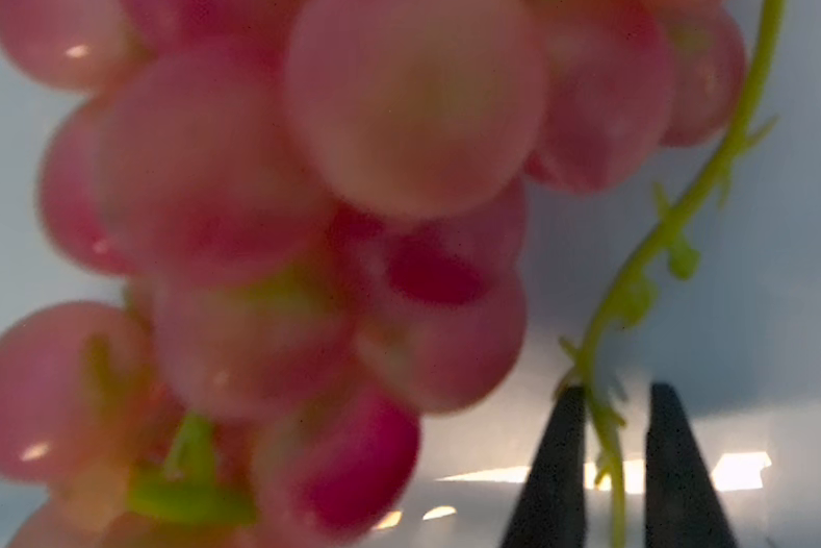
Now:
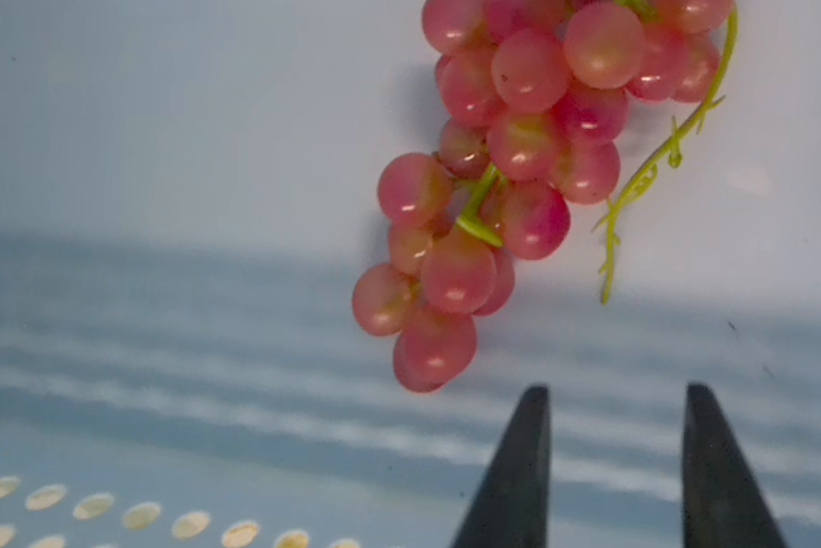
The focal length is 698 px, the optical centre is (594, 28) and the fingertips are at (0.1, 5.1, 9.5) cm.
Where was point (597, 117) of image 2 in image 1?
[446, 246]
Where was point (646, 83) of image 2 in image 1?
[583, 144]
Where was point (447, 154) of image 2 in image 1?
[148, 298]
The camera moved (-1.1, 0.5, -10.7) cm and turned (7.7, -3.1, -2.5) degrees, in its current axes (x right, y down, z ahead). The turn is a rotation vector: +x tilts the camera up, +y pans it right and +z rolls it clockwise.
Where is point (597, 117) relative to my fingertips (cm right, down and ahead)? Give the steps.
In image 1: (446, 246)
Lens distortion: small
Corrected for the turn = (446, 246) rotated by (-7.7, 3.1, 2.5) degrees = (467, 345)
Disparity in y = 345 − 117 = 228 px
Pixels from centre = 345 − 28 = 317 px
Depth = (focal length × move down − pixels from centre × move ahead) ÷ disparity = (698 × 0.5 − 317 × (-10.7)) ÷ 228 = (349 − (-3391.9)) ÷ 228 = 3740.9 ÷ 228 = 16.4 cm
Right of the camera = (x − centre x) × depth ÷ focal length = (597 − 594) × 16.4 ÷ 698 = 0.1 cm
Down from the camera = (y − centre y) × depth ÷ focal length = (117 − 28) × 16.4 ÷ 698 = 2.1 cm
From the fingertips = (right, down, depth) − fingertips = (0.1, 2.1, 16.4) − (0.1, 5.1, 9.5) = (0.0, -3.0, 6.9) cm
Between the fingers? no
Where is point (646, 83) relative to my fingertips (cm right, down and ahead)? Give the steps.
In image 1: (583, 144)
Lens distortion: small
Corrected for the turn = (583, 144) rotated by (-7.7, 3.1, 2.5) degrees = (614, 243)
Disparity in y = 243 − 83 = 160 px
Pixels from centre = 243 − 28 = 215 px
Depth = (focal length × move down − pixels from centre × move ahead) ÷ disparity = (698 × 0.5 − 215 × (-10.7)) ÷ 160 = (349 − (-2300.5)) ÷ 160 = 2649.5 ÷ 160 = 16.6 cm
Right of the camera = (x − centre x) × depth ÷ focal length = (646 − 594) × 16.6 ÷ 698 = 1.2 cm
Down from the camera = (y − centre y) × depth ÷ focal length = (83 − 28) × 16.6 ÷ 698 = 1.3 cm
From the fingertips = (right, down, depth) − fingertips = (1.2, 1.3, 16.6) − (0.1, 5.1, 9.5) = (1.1, -3.8, 7.1) cm
Between the fingers? no
